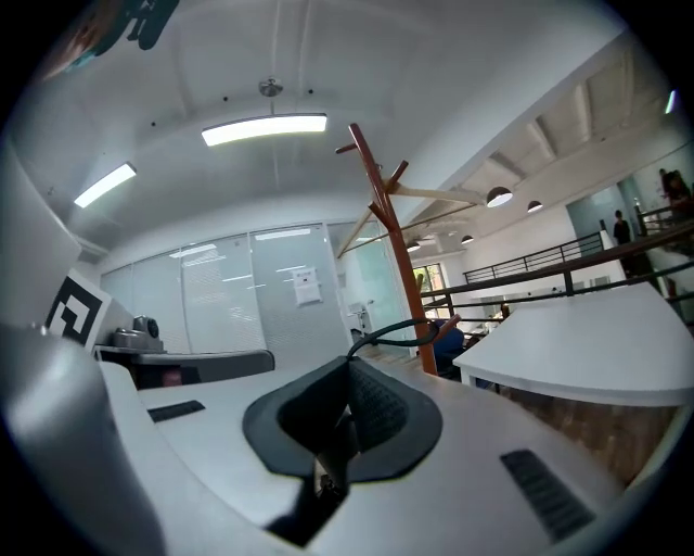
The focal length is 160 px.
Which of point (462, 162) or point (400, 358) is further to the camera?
point (400, 358)

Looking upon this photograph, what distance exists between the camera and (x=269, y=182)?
91.52 inches

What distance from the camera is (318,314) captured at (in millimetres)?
2193

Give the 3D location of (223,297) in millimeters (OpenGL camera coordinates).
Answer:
(-1670, -272, -1859)

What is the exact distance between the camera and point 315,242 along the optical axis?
2.374 metres

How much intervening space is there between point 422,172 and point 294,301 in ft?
7.984

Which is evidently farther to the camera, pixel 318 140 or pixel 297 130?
pixel 318 140

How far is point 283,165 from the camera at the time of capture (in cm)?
240.0

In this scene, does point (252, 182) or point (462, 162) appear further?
point (252, 182)

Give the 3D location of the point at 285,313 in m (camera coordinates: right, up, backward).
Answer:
(-0.849, -0.488, -2.068)

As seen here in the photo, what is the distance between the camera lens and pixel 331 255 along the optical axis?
7.898ft

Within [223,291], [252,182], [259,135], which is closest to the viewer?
[259,135]

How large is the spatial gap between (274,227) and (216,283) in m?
1.139

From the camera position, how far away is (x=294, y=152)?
2.131 m

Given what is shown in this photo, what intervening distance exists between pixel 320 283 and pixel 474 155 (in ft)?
7.732

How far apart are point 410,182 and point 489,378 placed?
243.2 cm

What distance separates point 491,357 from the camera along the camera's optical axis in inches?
21.69

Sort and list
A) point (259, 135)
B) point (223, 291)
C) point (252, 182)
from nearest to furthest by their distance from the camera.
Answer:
1. point (259, 135)
2. point (223, 291)
3. point (252, 182)

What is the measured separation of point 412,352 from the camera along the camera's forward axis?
7.984 ft

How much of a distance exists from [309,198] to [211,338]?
8.241 ft

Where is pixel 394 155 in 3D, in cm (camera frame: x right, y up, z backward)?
(72.0, 195.5, -225.9)

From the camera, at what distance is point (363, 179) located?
2.870 meters

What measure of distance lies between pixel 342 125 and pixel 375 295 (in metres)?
2.968
